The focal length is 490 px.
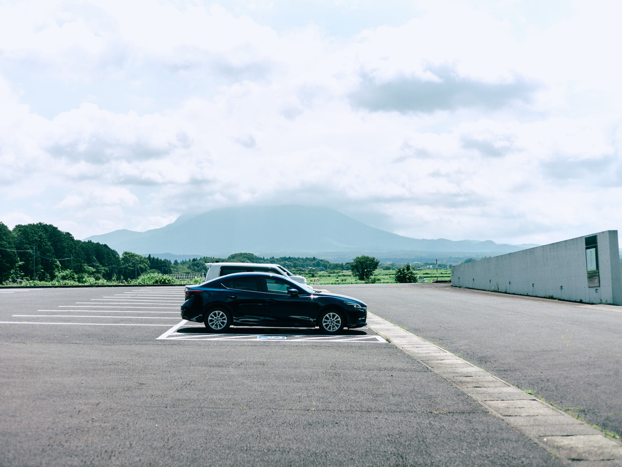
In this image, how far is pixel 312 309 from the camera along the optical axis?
11508 mm

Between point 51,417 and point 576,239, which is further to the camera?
point 576,239

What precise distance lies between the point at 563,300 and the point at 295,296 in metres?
16.7

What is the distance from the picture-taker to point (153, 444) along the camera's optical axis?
4461 mm

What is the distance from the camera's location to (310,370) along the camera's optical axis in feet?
24.6

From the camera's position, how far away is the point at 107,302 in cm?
1966

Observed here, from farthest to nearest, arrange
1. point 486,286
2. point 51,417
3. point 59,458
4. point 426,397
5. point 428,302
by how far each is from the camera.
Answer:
point 486,286 → point 428,302 → point 426,397 → point 51,417 → point 59,458

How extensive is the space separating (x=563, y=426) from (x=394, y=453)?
1.99 meters

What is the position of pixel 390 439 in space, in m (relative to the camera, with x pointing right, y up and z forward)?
(0.75, -1.96, 4.64)

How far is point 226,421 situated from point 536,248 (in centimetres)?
2508

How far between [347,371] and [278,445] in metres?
3.13

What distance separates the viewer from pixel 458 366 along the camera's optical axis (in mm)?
7836

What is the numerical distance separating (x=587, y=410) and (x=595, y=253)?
1788 cm

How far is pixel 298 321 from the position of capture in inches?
452

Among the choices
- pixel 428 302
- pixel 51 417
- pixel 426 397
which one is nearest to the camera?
pixel 51 417

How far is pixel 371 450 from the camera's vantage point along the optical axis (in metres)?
4.40

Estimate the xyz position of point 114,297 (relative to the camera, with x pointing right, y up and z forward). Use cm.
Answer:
(-904, -295, 2241)

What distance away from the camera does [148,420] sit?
5059mm

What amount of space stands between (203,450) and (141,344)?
6.02 meters

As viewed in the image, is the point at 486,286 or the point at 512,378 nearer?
the point at 512,378

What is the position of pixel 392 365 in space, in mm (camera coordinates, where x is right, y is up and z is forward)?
(1321, -2146, 7934)

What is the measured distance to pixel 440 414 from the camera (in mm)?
5410
